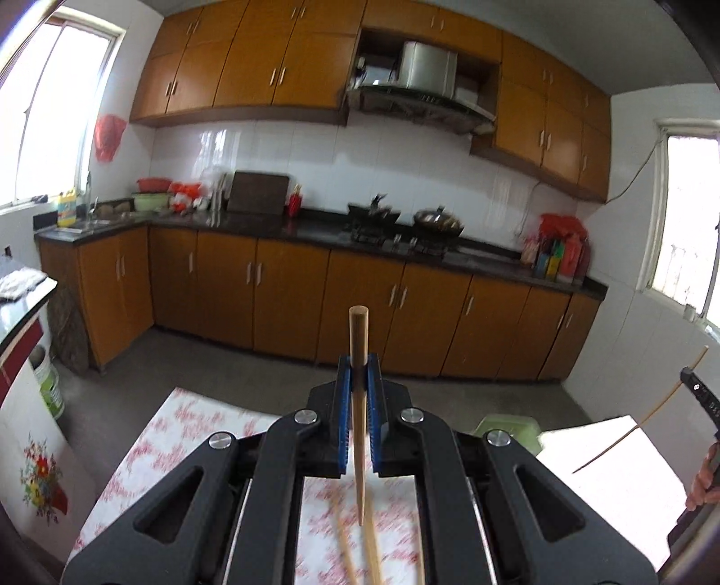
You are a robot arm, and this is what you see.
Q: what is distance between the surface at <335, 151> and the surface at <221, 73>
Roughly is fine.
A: Roughly 1.0 m.
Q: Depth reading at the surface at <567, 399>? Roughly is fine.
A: Somewhere near 1.5 m.
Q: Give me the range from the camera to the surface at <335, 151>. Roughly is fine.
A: Depth: 1.7 m.
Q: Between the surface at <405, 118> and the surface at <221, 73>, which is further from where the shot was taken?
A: The surface at <405, 118> is further.
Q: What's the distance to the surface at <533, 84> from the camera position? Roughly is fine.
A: About 1.2 m.
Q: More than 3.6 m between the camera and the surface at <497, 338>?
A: No.
